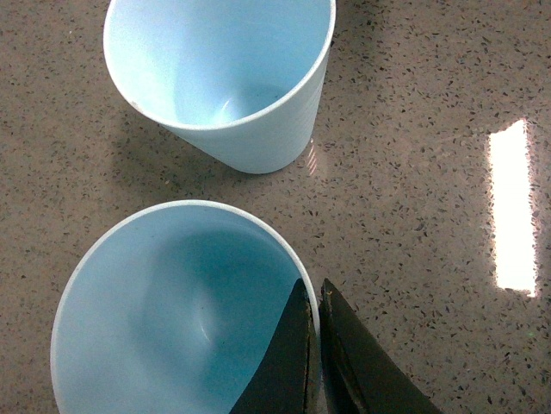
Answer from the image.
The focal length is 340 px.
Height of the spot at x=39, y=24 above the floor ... 0.0 cm
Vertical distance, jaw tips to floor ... 7.3 cm
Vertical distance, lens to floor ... 17.7 cm
